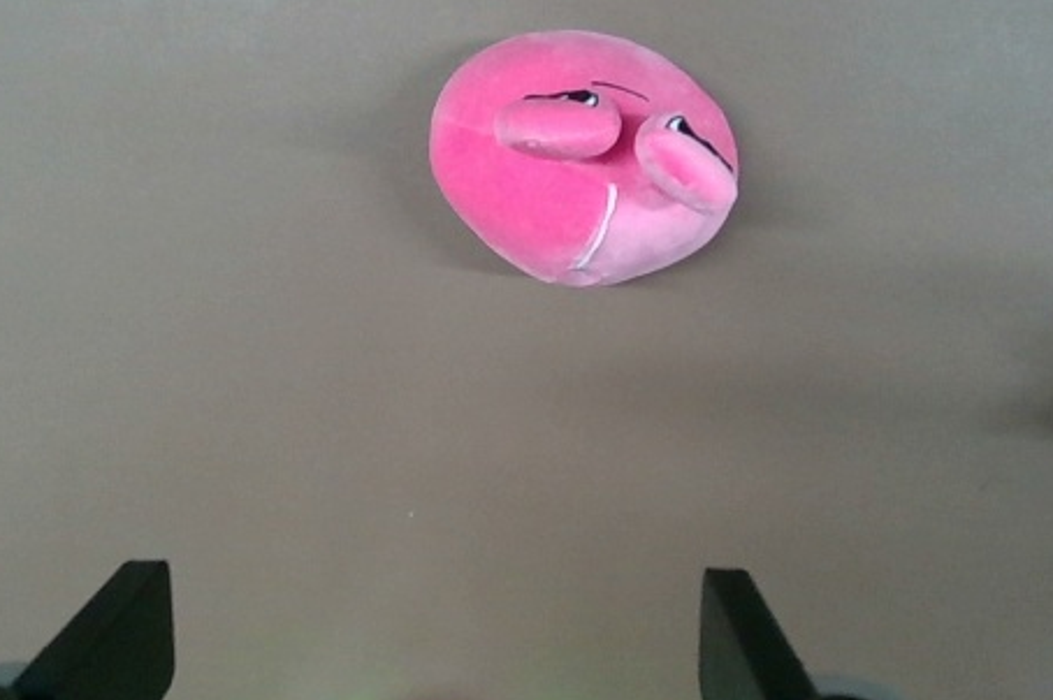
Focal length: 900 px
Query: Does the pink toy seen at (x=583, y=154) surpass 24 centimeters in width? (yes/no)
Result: No
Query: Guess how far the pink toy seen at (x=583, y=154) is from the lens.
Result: About 44.1 centimeters
